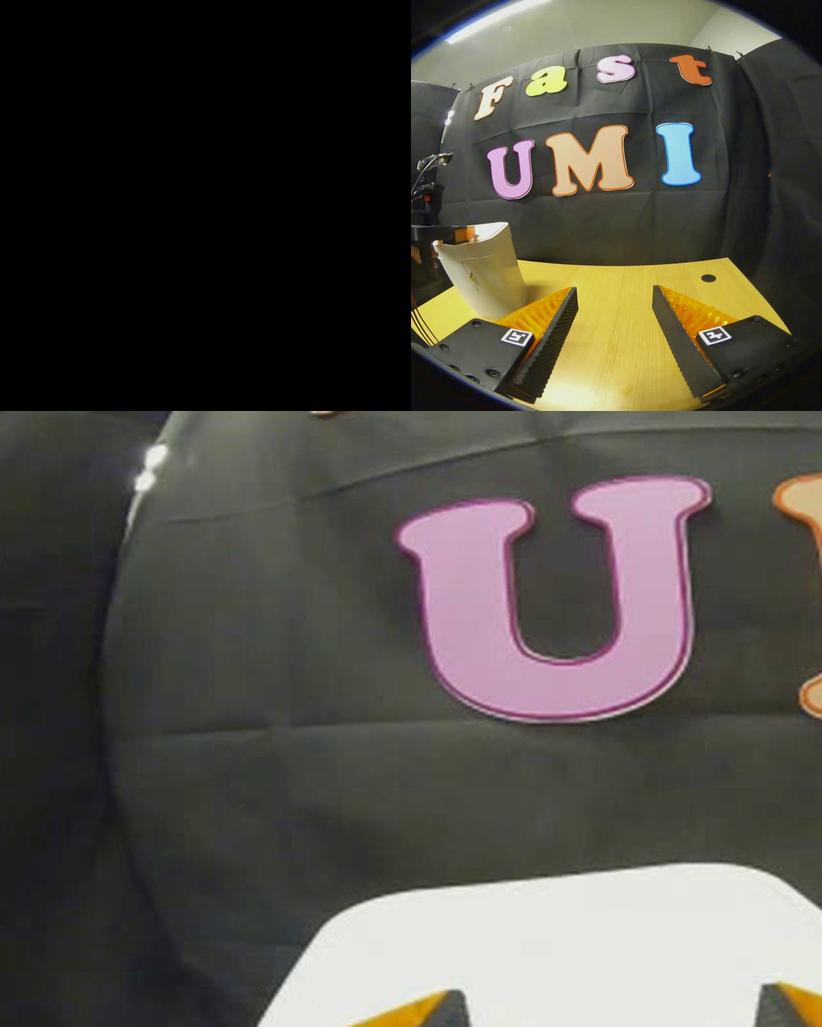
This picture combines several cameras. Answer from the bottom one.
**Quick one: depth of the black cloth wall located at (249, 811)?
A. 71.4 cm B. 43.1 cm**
A. 71.4 cm

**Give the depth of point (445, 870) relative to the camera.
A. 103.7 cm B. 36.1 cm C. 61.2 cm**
C. 61.2 cm

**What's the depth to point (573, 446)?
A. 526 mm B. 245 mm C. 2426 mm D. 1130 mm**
A. 526 mm

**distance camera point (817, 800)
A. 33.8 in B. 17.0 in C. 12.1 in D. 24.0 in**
B. 17.0 in

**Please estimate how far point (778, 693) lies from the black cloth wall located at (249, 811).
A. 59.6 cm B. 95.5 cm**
A. 59.6 cm

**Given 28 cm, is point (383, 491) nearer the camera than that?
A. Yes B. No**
B. No

